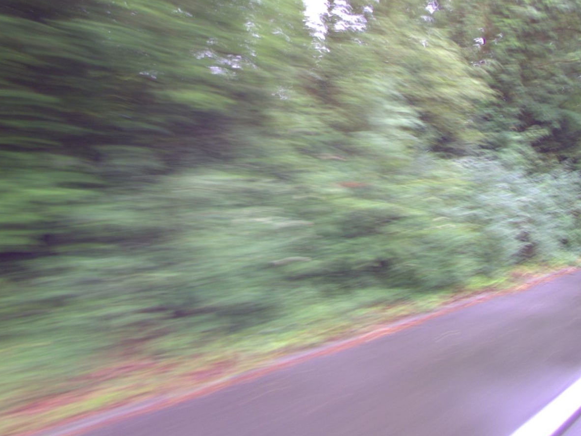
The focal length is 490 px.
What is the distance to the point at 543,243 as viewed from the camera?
937 centimetres

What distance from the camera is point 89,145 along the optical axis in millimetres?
4927

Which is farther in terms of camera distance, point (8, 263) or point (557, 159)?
point (557, 159)

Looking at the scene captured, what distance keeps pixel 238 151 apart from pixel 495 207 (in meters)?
4.83

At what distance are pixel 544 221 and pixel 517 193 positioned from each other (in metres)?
0.84

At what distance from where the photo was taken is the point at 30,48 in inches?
136

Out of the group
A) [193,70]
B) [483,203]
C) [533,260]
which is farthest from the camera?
[533,260]

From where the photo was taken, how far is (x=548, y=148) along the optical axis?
1469 cm

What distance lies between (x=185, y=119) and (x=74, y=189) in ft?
5.92

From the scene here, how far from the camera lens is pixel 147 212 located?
13.2 feet

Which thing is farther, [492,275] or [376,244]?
[492,275]

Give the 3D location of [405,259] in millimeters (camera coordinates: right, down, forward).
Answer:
(1501, 526, 6727)

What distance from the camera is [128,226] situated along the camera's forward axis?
4938mm

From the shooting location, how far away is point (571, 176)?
1115 centimetres

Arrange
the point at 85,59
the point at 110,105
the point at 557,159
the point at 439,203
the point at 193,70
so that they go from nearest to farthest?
1. the point at 85,59
2. the point at 193,70
3. the point at 110,105
4. the point at 439,203
5. the point at 557,159

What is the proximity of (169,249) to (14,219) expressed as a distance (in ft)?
5.14

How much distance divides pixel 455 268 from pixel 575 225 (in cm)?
535

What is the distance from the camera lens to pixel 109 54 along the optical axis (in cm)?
354

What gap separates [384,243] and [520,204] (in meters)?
4.41

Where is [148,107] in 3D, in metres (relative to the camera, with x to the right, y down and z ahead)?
(-1.37, -1.03, 4.53)

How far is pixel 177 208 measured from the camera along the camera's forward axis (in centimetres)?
439

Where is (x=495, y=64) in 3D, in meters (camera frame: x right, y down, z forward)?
(4.99, -3.64, 12.35)

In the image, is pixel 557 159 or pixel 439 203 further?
pixel 557 159
